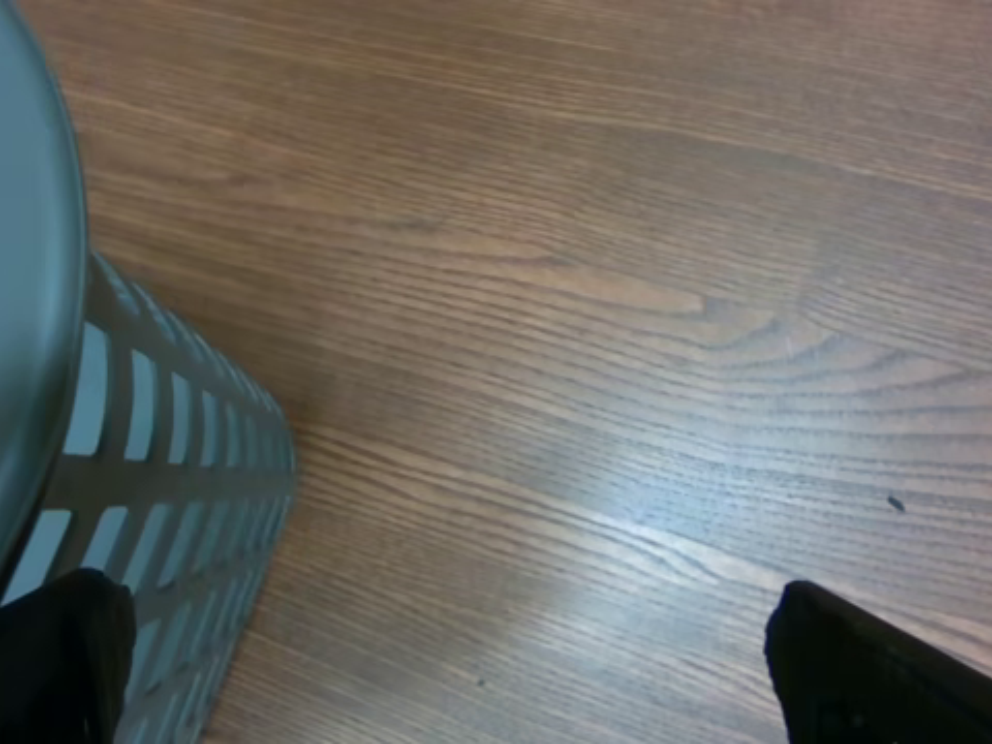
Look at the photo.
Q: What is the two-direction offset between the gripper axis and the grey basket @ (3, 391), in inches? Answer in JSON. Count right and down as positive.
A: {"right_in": -2.0, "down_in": -1.4}
